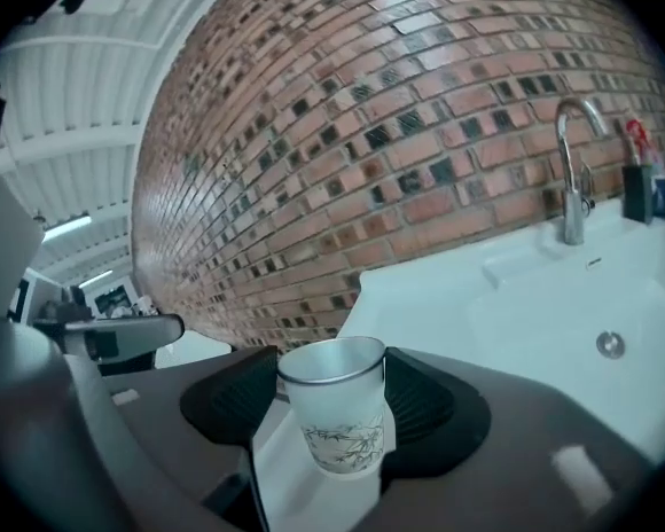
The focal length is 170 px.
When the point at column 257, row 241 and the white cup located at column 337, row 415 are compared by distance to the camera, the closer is the white cup located at column 337, row 415.
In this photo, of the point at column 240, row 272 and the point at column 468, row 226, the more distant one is the point at column 240, row 272.
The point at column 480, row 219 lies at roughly 29.8 centimeters from the camera.
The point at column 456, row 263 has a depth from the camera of 32.1 centimeters.
